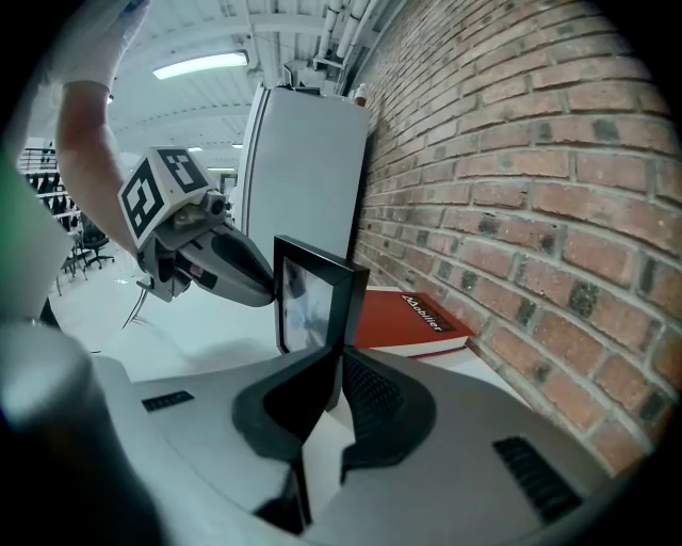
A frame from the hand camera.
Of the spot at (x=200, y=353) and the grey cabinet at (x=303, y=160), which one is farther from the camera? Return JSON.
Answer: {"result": "grey cabinet at (x=303, y=160)"}
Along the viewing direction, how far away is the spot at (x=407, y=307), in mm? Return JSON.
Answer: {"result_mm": 302}
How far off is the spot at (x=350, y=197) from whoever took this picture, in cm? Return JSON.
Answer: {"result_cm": 73.3}
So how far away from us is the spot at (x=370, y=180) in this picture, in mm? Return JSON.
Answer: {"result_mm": 755}
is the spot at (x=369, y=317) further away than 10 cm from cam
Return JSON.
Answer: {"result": true}
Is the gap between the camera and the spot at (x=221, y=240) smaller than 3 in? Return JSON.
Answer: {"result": false}
